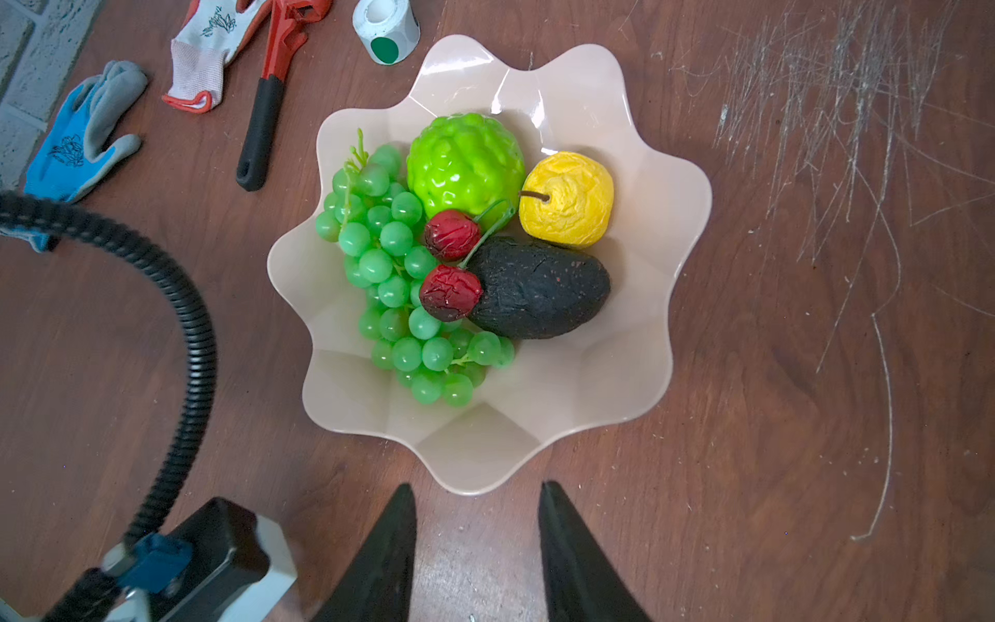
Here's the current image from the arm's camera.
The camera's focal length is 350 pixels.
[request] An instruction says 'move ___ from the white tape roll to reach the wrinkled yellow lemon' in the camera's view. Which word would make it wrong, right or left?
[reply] left
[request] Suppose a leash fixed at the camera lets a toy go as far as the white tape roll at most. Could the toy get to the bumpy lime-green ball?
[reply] yes
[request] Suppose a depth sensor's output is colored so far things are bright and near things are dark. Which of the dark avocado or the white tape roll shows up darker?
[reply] the dark avocado
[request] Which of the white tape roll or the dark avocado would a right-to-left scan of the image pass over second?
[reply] the white tape roll
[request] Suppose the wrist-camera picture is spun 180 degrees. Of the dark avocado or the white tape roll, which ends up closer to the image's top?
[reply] the dark avocado
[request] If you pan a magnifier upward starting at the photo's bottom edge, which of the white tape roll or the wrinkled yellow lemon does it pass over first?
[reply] the wrinkled yellow lemon
